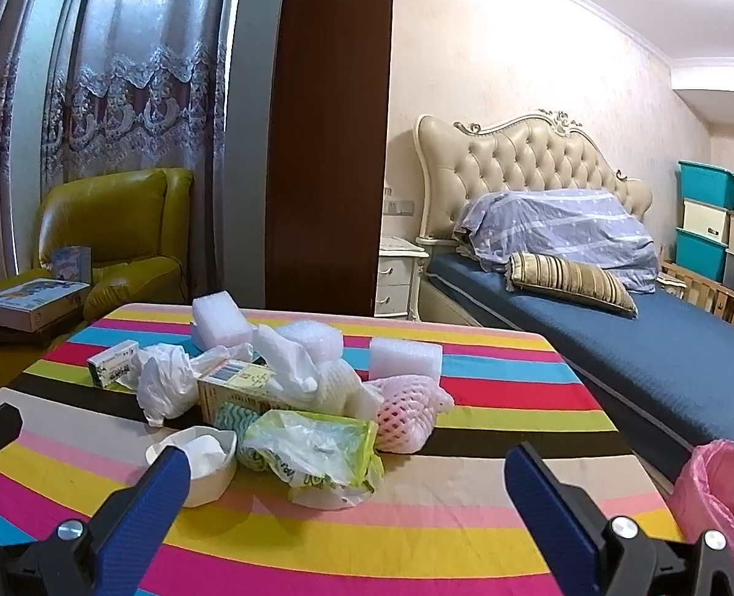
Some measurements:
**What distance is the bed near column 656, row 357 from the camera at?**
0.902 metres.

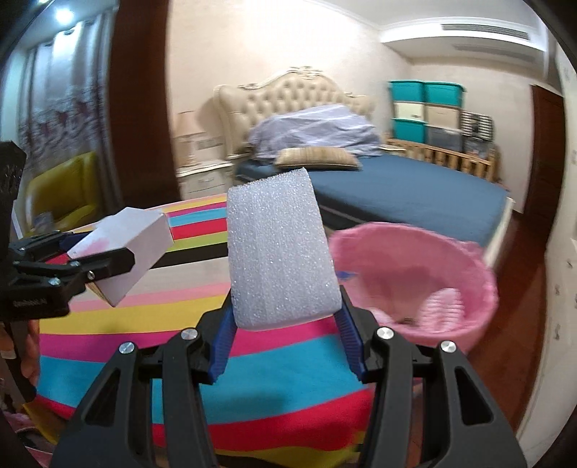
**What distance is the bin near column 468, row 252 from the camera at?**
0.244 metres.

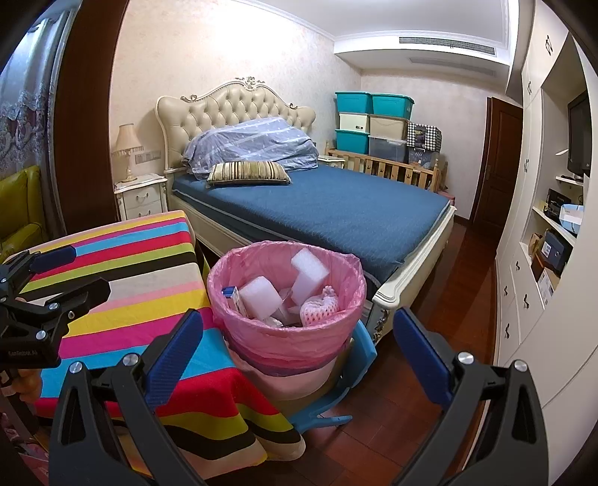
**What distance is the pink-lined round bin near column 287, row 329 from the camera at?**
0.243 metres.

